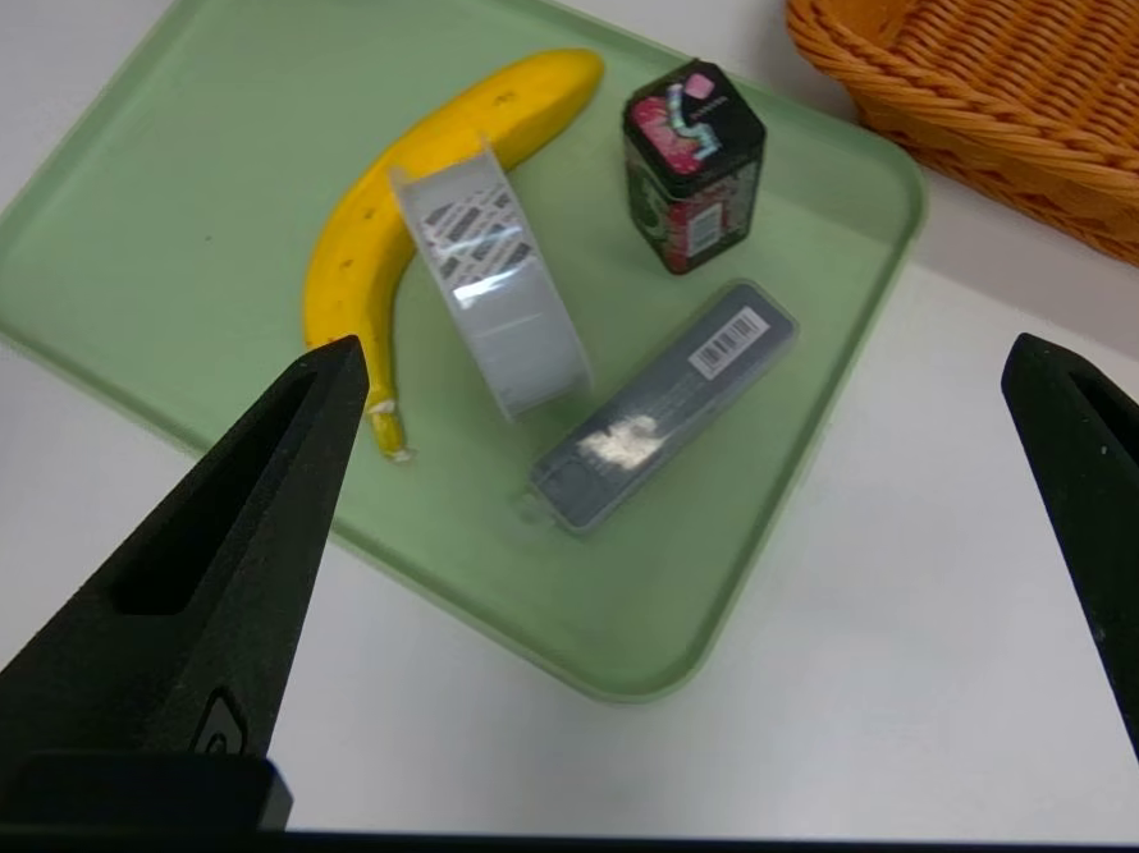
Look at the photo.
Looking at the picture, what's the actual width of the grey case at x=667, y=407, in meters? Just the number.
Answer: 0.035
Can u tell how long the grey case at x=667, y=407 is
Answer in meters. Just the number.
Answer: 0.126
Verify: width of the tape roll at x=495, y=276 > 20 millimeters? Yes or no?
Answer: yes
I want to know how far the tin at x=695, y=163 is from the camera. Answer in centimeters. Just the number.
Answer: 29.4
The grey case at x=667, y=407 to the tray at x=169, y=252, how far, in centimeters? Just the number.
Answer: 24.7
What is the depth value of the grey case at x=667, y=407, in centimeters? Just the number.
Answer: 33.8
